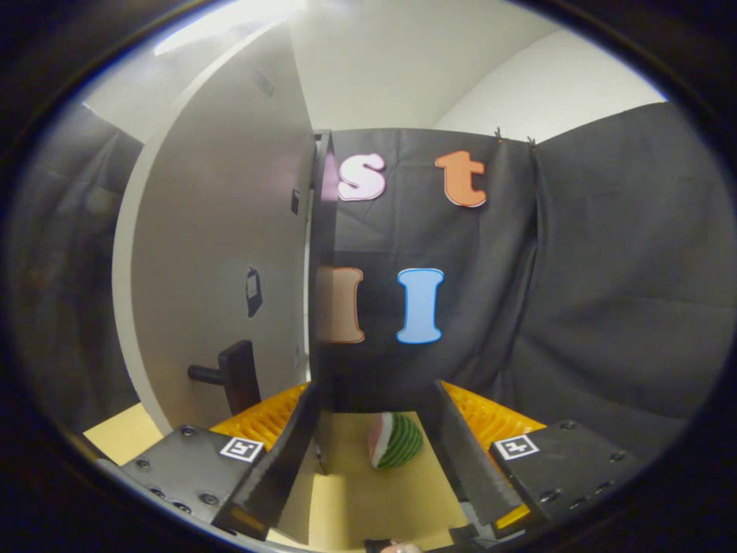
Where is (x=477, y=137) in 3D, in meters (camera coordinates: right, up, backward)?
(0.375, 0.573, -0.699)

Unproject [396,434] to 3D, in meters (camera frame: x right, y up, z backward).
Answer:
(0.069, -0.489, -0.553)

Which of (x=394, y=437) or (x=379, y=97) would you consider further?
(x=379, y=97)

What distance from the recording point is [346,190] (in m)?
0.778

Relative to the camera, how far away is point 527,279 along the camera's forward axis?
0.692m

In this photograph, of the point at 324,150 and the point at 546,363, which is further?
the point at 546,363

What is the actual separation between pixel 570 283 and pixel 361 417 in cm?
88.5

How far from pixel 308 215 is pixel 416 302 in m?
0.495

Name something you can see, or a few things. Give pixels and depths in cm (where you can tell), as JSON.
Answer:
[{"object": "small dark fitting", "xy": [253, 292]}, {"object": "dark handle", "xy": [230, 376]}, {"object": "watermelon-slice toy", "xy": [394, 440], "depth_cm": 53.4}, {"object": "shoe cabinet door", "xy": [223, 253]}, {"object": "black cloth wall", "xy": [575, 292], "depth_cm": 51.5}, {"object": "tan floor", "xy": [376, 499]}]

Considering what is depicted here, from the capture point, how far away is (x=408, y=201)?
2.479 ft

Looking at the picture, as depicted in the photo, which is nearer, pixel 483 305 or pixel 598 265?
pixel 598 265

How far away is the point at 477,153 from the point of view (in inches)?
27.69

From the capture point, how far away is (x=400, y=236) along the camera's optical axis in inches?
30.19

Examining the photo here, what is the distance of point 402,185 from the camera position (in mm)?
756

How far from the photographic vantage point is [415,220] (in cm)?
75.5

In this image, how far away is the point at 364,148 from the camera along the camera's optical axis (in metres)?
0.770

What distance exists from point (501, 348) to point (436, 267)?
15.29 inches

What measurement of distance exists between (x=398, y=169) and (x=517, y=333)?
0.742m
